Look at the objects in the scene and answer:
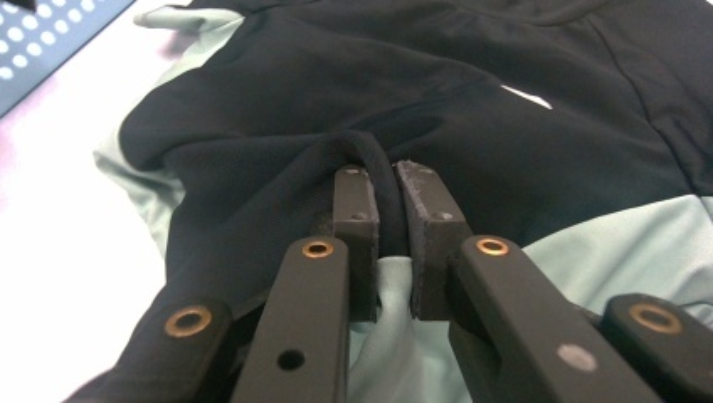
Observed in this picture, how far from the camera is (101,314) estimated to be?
209mm

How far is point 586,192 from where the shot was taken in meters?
0.141

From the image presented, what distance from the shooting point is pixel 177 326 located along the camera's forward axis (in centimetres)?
5.8

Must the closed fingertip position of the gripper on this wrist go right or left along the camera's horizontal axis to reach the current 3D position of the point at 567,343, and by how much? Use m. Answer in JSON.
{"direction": "right", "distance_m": 0.021}

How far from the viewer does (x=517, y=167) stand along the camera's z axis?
145 millimetres

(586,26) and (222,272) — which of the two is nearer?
(222,272)

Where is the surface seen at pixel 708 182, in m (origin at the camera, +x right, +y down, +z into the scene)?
(0.140, -0.008, 0.144)

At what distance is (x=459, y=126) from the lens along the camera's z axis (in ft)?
0.511

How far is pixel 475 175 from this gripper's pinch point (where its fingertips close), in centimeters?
5.4

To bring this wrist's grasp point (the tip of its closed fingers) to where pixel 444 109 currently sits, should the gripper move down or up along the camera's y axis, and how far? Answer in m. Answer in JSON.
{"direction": "up", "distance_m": 0.051}

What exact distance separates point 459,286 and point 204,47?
263mm

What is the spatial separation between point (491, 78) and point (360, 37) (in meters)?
0.085

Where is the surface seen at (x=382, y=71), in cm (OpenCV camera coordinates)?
(1.6, -7.4, 20.6)

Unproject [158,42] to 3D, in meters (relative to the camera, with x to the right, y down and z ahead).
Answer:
(-0.173, -0.141, 0.319)

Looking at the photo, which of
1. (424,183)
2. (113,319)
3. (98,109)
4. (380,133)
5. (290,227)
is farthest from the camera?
(98,109)

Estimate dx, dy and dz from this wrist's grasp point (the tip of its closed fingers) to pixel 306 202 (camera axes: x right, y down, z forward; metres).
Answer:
(-0.027, -0.008, 0.026)

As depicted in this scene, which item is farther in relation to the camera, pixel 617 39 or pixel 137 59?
pixel 137 59

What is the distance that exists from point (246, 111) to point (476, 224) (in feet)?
0.452

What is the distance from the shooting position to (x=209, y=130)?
19.2cm

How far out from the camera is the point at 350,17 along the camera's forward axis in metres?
0.237

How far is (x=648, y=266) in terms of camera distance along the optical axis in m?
0.131

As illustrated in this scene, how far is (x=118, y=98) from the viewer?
0.977ft

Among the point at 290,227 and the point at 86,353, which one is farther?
the point at 86,353

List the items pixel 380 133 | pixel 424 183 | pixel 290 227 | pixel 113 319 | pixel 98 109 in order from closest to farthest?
pixel 424 183 < pixel 290 227 < pixel 380 133 < pixel 113 319 < pixel 98 109

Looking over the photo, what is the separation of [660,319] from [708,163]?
143 millimetres

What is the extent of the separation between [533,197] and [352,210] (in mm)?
88

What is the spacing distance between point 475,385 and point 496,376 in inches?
0.41
